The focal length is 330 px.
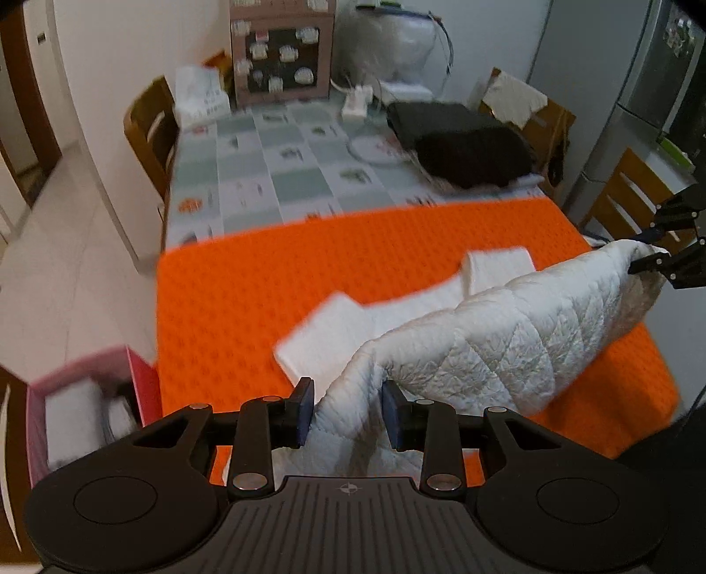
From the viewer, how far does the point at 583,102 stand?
900mm

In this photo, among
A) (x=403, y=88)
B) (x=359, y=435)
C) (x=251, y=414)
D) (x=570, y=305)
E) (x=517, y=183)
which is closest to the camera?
(x=251, y=414)

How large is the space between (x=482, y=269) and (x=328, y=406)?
0.39 metres

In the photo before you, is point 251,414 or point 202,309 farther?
point 202,309

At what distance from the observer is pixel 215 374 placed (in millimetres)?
350

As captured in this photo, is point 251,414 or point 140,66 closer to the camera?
point 251,414

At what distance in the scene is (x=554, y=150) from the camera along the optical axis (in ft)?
3.06

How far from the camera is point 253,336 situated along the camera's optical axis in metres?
0.38

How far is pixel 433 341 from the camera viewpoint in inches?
5.87

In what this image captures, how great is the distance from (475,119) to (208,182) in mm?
589

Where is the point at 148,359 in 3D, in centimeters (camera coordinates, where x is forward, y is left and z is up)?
(112.5, 79.7, -21.5)

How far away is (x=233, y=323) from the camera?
389mm

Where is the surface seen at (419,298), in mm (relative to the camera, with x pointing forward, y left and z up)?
(410, -89, 9)

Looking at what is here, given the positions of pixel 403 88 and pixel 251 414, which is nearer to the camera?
pixel 251 414

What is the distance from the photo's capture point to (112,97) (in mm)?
693

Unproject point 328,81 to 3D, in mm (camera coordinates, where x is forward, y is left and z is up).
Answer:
(770, 58, 628)

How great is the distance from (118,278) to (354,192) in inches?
53.52

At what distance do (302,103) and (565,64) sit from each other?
1.15m

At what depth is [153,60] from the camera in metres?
0.66

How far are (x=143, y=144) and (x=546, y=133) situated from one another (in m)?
1.26

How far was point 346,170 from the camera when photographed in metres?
0.60

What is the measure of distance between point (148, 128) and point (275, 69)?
36.3 centimetres

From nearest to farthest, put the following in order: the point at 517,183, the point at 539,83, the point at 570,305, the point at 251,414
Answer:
the point at 251,414, the point at 570,305, the point at 517,183, the point at 539,83
